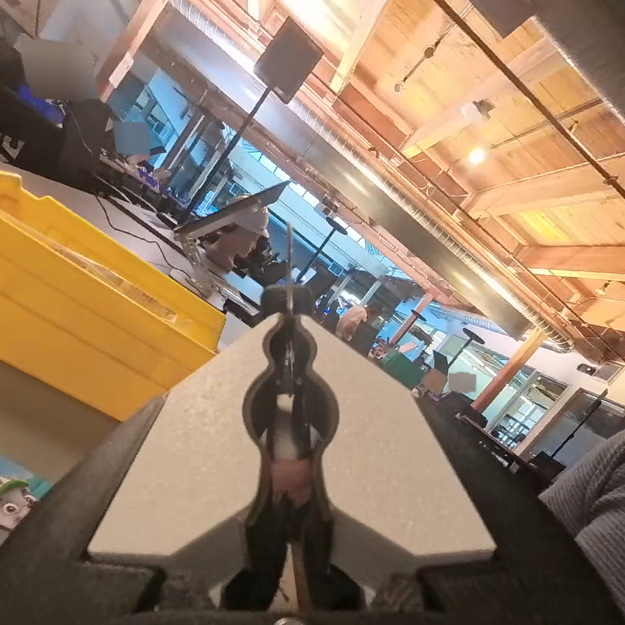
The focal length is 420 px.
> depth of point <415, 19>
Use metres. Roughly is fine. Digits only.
4.3
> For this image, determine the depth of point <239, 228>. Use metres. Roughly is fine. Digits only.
2.2
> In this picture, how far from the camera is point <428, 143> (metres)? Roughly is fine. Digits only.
5.3
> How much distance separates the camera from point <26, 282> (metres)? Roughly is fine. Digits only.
0.3
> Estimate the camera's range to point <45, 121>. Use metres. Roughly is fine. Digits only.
3.6
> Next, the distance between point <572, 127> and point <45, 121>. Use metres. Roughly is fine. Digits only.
4.4
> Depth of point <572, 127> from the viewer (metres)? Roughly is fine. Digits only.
3.8
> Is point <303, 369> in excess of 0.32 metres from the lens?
No
